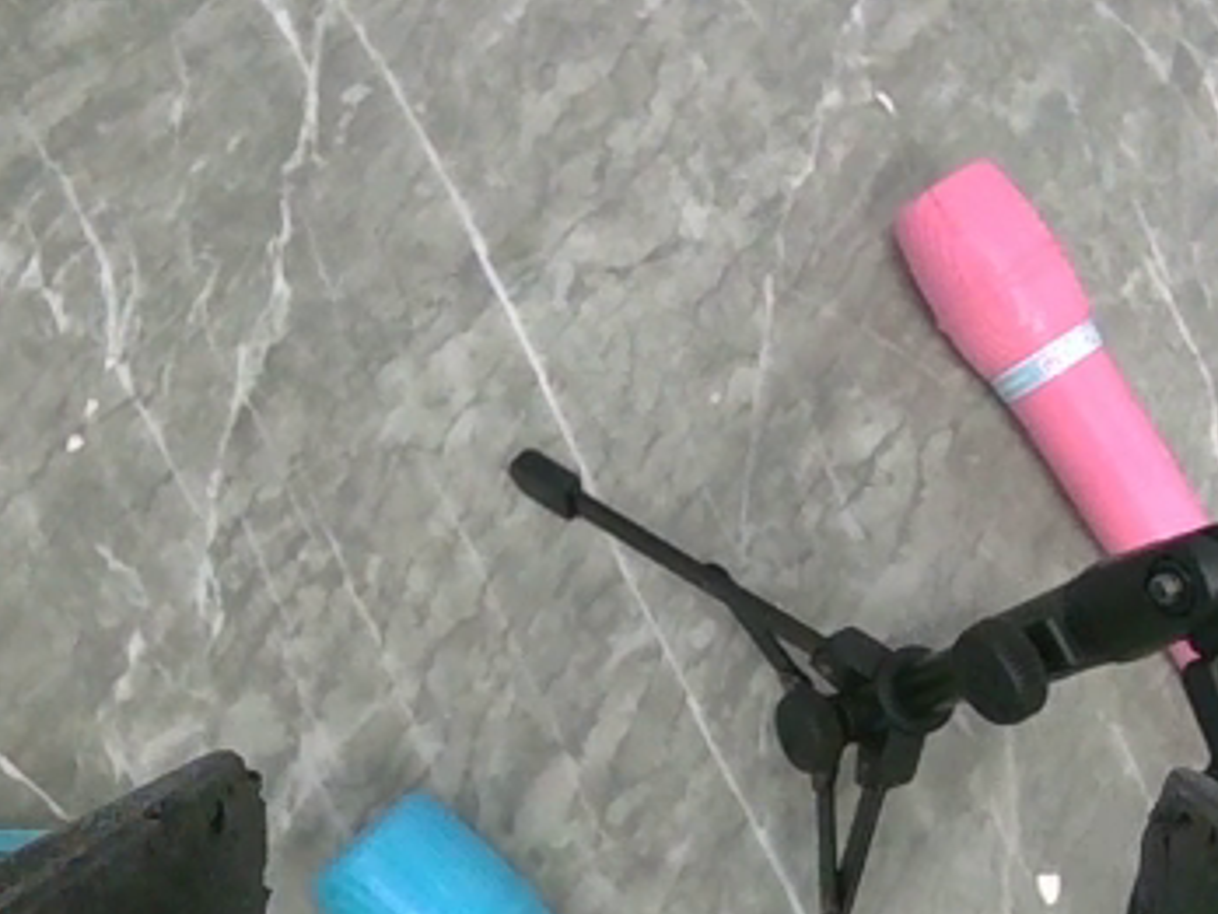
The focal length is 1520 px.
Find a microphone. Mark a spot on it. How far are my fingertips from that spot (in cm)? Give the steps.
Where the fingertips would meet: pixel (700, 793), depth ≈ 14.9 cm
Microphone: pixel (988, 264), depth ≈ 46.2 cm
Ahead = object depth - fingertip depth = 46.2 - 14.9 = 31.3 cm
Right of the fingertips ≈ 7.5 cm
Down from the fingertips ≈ -12.5 cm
Straight-line distance = sqrt(ahead^2 + right^2 + down^2) = sqrt(31.3^2 + 7.5^2 + (-12.5)^2) = 34.5 cm
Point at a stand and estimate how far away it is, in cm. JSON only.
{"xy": [873, 691], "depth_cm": 38.6}
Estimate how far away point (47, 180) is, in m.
0.401
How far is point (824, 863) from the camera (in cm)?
41.6
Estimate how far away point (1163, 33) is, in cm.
56.4
